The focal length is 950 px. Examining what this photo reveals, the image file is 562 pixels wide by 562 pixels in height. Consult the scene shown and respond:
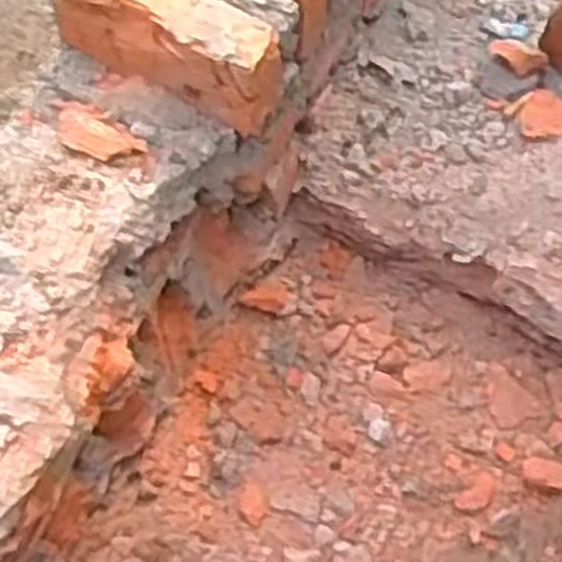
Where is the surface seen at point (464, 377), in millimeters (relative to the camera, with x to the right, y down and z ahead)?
(155, 81, 806)

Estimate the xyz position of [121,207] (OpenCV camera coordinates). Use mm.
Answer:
(-105, -49, 629)

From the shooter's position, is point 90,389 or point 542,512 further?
point 542,512

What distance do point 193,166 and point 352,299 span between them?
232 millimetres

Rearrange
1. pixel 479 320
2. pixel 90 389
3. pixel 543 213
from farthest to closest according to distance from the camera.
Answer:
1. pixel 479 320
2. pixel 543 213
3. pixel 90 389

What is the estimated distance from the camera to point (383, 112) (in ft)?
2.60

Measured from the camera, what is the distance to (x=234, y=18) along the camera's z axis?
23.87 inches

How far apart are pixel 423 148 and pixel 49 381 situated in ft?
1.20

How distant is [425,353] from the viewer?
0.81 meters

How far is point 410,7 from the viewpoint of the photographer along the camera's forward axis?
83.6 cm

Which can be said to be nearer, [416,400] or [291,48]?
[291,48]

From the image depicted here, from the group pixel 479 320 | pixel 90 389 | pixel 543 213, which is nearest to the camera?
pixel 90 389

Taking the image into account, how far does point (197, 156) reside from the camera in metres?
0.65

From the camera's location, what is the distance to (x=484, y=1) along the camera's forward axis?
33.18 inches

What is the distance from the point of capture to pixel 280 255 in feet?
2.69

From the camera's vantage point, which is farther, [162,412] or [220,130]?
[162,412]

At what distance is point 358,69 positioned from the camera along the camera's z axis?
0.80 metres

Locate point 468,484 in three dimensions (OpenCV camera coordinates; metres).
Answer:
(0.151, 0.162, 0.772)

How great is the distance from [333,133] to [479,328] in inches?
8.21

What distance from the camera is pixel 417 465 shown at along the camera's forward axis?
779 mm

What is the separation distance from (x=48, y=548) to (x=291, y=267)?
302mm

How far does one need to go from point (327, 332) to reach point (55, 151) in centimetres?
28.6

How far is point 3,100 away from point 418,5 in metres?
0.38
